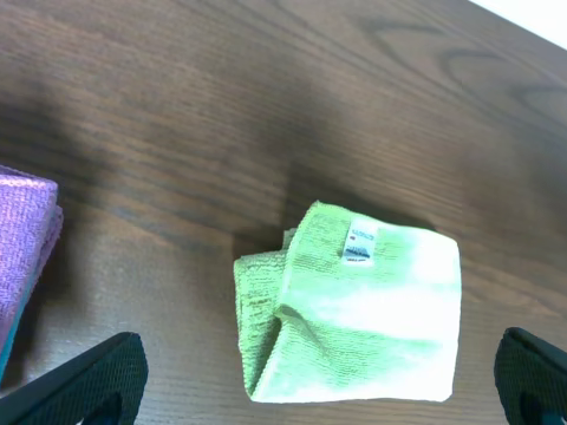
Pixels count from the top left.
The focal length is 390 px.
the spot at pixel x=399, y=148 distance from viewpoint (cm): 34.5
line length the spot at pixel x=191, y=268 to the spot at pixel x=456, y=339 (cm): 19.5
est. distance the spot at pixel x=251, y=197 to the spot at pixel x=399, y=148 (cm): 14.9
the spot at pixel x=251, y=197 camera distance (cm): 29.2
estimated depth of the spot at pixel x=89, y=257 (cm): 25.0
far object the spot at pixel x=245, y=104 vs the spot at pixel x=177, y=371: spot at pixel x=245, y=104
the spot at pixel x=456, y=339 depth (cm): 26.8
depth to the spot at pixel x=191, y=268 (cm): 26.7
